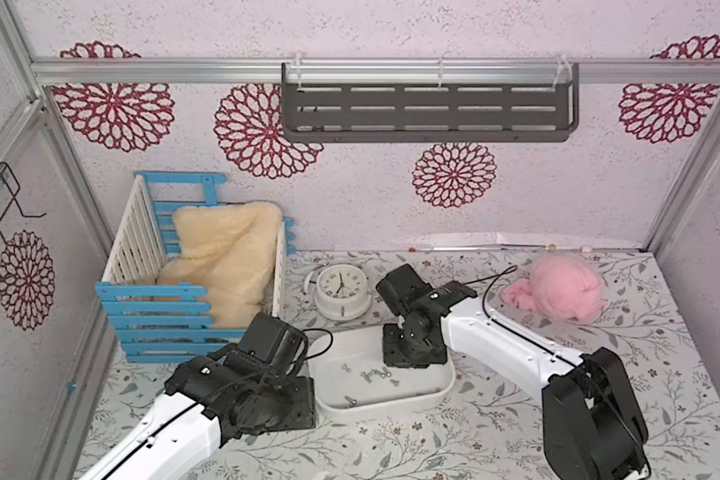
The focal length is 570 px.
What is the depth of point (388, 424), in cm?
98.1
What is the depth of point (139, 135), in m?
1.058
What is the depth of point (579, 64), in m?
0.921
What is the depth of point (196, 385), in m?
0.552
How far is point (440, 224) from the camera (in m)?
1.252
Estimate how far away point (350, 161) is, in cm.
112.4
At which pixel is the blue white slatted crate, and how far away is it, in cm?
(157, 324), 112.2 cm
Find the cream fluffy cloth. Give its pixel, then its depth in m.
(230, 250), 1.111 m
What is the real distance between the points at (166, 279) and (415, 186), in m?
0.542
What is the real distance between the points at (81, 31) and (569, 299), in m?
0.952
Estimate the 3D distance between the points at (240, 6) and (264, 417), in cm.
64.6
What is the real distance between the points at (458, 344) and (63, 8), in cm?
79.4
